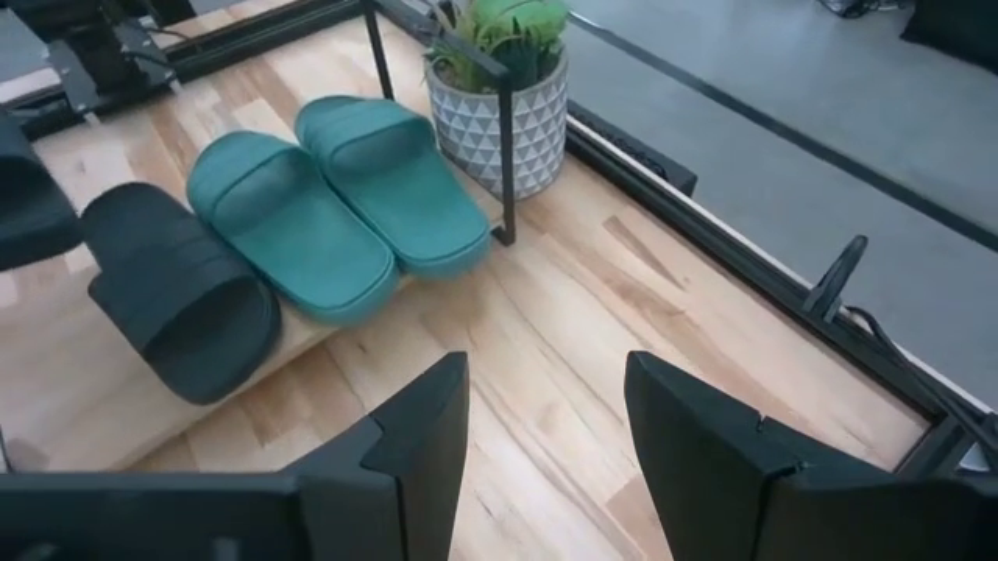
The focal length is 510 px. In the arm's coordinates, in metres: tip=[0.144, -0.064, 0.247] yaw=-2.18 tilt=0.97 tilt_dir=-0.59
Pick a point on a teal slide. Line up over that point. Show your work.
Teal slide: pixel (368, 141)
Where the gripper would land: (525, 546)
Offset right in the picture ≈ -0.130 m
Offset up in the picture ≈ 0.300 m
Picture right, in the arm's axes = (cos(yaw), sin(yaw)) = (cos(-2.18), sin(-2.18)) = (-0.572, -0.820)
Picture up, in the arm's axes = (-sin(yaw), cos(yaw)) = (0.820, -0.572)
Move = offset right × picture right + offset up × picture up = -0.130 × (-0.572, -0.820) + 0.300 × (0.820, -0.572) = (0.320, -0.065) m
New position = tip + move = (0.144, -0.064) + (0.320, -0.065) = (0.464, -0.129) m
Distance to move = √(0.320² + (-0.065)²) = 0.327 m
Already lined up (within 0.02 m)? 0.327 ≥ 0.02, so no
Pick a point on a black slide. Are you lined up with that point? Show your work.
Black slide: pixel (178, 290)
Where the gripper would land: (525, 546)
Offset right in the picture ≈ -0.240 m
Offset up in the picture ≈ 0.146 m
Picture right, in the arm's axes = (cos(yaw), sin(yaw)) = (cos(-2.18), sin(-2.18)) = (-0.572, -0.820)
Picture up, in the arm's axes = (-sin(yaw), cos(yaw)) = (0.820, -0.572)
Move = offset right × picture right + offset up × picture up = -0.240 × (-0.572, -0.820) + 0.146 × (0.820, -0.572) = (0.257, 0.113) m
New position = tip + move = (0.144, -0.064) + (0.257, 0.113) = (0.401, 0.049) m
Distance to move = √(0.257² + 0.113²) = 0.281 m
Lined up (within 0.02 m)? 0.281 ≥ 0.02, so no
